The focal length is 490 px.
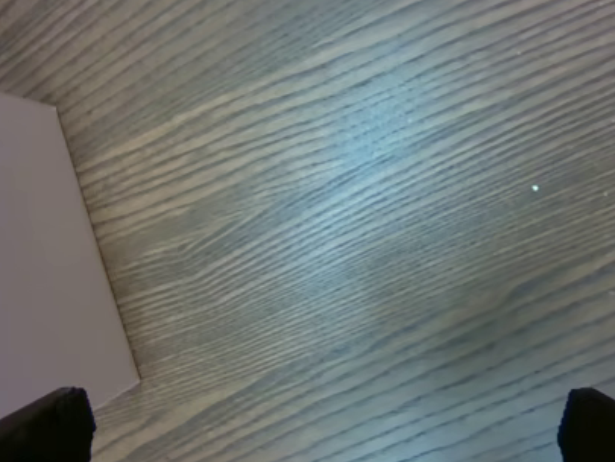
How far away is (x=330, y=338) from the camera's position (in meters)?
0.284

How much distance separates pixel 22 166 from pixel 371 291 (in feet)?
0.678

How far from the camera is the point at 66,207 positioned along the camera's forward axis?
11.78 inches

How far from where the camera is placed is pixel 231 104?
0.292 metres

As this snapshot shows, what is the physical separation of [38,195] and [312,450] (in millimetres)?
216

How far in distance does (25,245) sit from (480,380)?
0.833 feet

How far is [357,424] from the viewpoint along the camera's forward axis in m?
0.283

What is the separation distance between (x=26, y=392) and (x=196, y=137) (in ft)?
0.530

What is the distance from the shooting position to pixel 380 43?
27.0 cm

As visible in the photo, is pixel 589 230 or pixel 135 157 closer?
pixel 589 230

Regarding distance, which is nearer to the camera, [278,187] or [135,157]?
[278,187]

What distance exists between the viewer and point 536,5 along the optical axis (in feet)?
0.820

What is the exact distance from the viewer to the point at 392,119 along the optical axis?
10.64 inches

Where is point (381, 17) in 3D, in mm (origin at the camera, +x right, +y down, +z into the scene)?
(41, -117, 269)

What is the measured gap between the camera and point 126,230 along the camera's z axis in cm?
31.2

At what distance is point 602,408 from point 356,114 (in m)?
0.217

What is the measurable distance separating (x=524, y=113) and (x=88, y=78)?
260 mm

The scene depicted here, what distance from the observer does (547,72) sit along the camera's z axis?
0.250 meters

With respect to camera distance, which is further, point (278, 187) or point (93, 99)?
point (93, 99)

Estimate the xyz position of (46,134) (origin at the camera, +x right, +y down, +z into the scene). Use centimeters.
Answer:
(-15.9, -5.9, 30.4)

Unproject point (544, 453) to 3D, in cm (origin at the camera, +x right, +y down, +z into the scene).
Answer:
(12.8, 12.0, 26.0)
